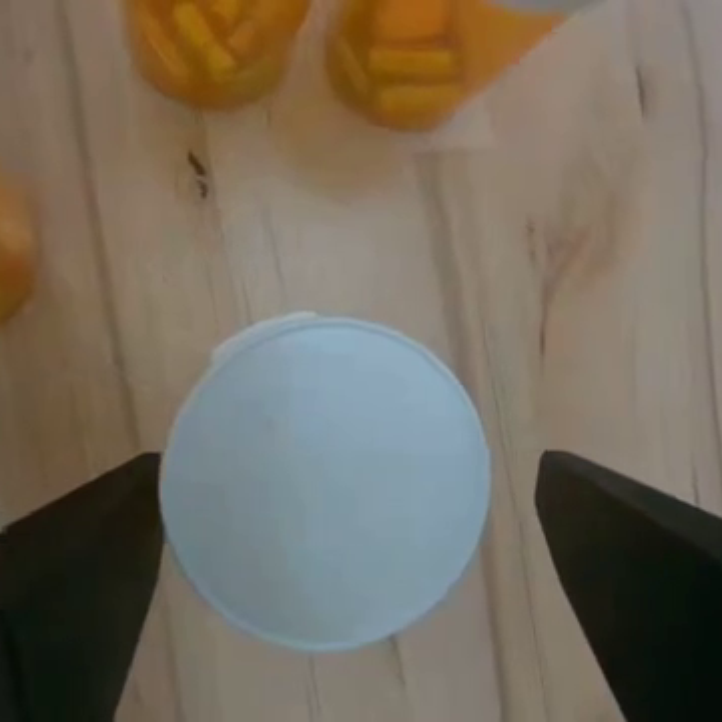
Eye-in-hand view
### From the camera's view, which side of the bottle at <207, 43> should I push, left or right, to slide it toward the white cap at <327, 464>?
Left.

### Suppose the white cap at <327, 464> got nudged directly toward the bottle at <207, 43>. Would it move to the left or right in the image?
Left.

